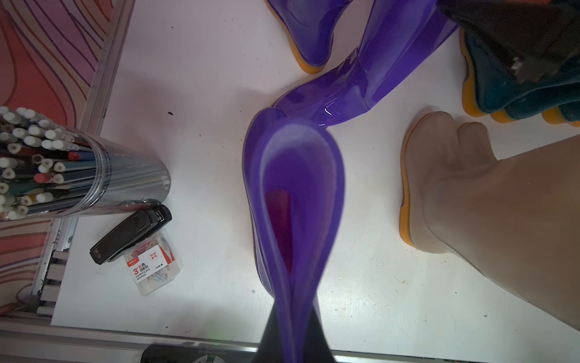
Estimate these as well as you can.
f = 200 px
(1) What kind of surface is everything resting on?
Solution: A plain white tabletop.
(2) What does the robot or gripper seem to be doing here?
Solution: It seems to be handling or sorting the rubber boots, with a purple one right in front of the gripper.
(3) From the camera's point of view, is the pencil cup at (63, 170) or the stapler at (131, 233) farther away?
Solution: The stapler
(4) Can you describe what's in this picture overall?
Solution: Several shiny rubber boots in purple, beige and teal, with yellowish soles, are on a white surface. On the left are a clear container packed with pencils or pens, a black stapler and a small clear box with a red and white label. A patterned area of wavy pink and orange shapes shows beyond the left edge.
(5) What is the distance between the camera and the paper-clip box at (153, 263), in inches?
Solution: Around 11.9 inches
